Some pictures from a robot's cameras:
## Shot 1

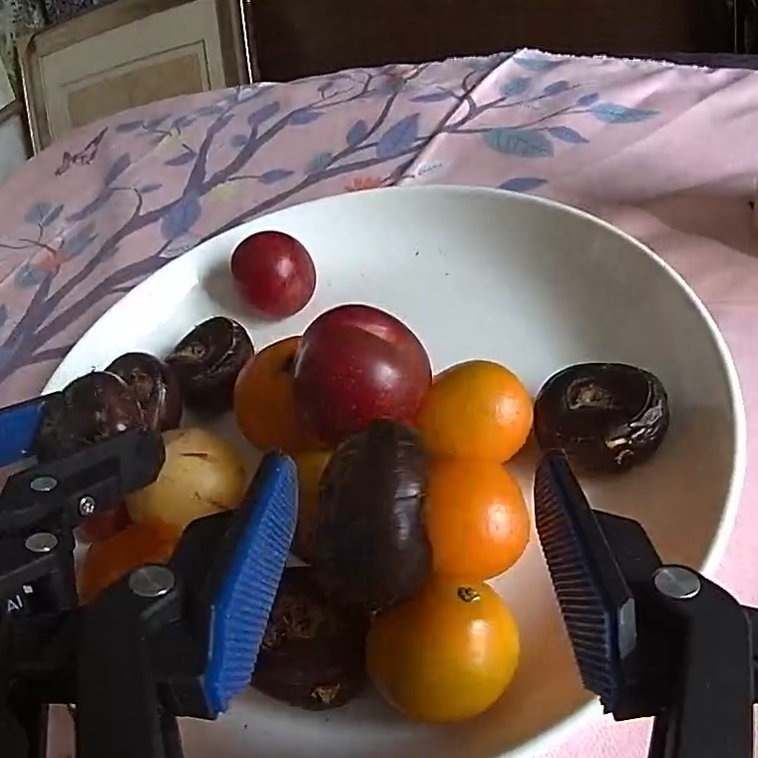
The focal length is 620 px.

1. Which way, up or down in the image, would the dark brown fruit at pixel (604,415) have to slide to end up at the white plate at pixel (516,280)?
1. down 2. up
2
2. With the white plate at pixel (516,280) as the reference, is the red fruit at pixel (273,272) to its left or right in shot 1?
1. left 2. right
1
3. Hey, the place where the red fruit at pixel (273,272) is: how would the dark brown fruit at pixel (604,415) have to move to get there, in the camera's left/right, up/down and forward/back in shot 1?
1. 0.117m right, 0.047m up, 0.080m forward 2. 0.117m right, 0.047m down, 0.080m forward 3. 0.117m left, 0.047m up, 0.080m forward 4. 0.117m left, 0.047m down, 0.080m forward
3
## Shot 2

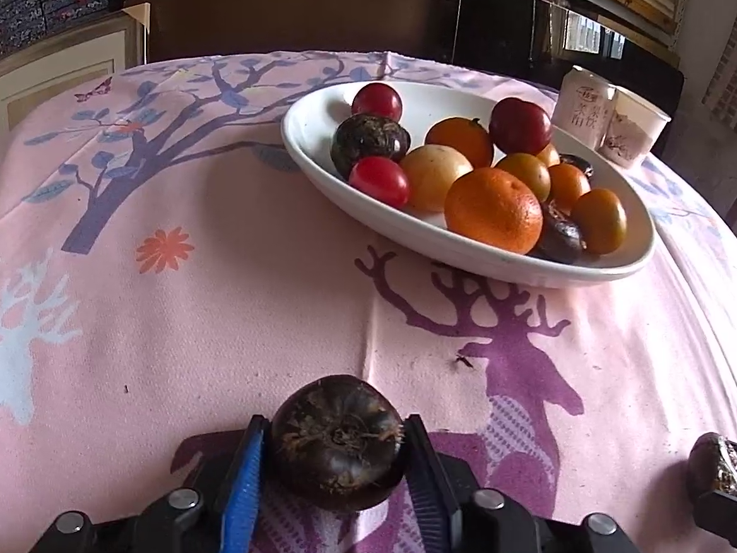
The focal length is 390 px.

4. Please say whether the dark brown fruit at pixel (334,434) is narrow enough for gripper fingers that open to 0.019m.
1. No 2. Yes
1
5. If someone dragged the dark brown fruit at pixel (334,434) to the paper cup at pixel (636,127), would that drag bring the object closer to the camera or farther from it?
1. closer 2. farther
2
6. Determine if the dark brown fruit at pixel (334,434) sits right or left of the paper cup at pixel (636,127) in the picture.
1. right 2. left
2
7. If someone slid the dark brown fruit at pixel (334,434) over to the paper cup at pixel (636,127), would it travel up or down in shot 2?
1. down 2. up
2
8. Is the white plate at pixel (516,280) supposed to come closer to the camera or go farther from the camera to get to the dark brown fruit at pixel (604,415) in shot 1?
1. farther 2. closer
2
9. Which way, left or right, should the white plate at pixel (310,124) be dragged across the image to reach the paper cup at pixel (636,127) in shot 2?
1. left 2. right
2
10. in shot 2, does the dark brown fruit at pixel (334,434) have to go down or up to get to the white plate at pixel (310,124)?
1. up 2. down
1
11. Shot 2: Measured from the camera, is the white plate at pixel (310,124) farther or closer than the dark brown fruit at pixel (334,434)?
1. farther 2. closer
1
